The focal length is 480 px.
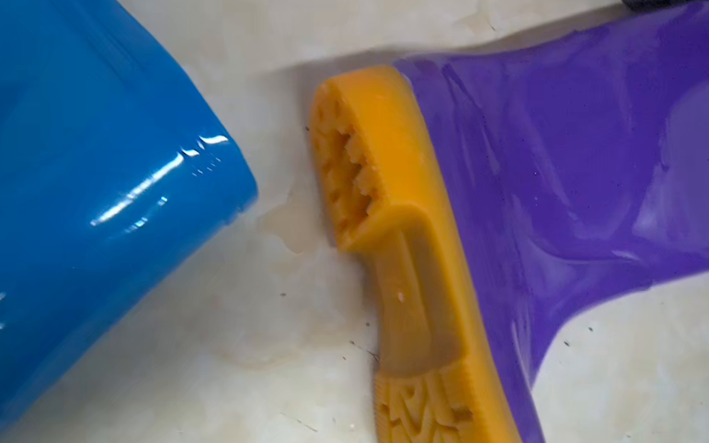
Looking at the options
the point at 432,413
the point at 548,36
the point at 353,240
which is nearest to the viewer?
the point at 432,413

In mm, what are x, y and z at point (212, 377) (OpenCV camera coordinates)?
(-63, 66, 211)

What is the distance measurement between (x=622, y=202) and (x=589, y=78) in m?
0.064

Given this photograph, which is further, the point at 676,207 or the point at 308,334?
the point at 676,207

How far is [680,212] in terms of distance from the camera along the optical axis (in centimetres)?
25.9

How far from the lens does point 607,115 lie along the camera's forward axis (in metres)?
0.256

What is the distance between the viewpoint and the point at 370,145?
18.5cm

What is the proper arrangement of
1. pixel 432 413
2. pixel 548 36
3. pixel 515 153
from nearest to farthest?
1. pixel 432 413
2. pixel 515 153
3. pixel 548 36

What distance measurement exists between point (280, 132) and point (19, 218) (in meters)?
0.115

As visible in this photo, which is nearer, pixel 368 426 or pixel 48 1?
pixel 48 1

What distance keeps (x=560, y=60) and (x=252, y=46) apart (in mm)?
159

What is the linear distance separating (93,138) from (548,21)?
25.2 centimetres

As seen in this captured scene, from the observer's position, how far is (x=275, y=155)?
9.32 inches

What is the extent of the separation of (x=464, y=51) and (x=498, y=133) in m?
0.059

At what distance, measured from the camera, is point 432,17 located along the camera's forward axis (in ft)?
0.893

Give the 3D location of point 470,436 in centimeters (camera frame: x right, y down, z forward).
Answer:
(4.1, 7.1, 16.1)

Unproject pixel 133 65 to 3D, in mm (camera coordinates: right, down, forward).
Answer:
(-81, -53, 183)

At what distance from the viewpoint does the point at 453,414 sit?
16.9 cm

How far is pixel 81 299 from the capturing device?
0.173m

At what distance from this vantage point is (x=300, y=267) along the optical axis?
22.9cm

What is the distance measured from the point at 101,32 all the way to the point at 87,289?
0.091 meters

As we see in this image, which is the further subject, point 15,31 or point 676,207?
point 676,207

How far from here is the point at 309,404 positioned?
0.218 metres
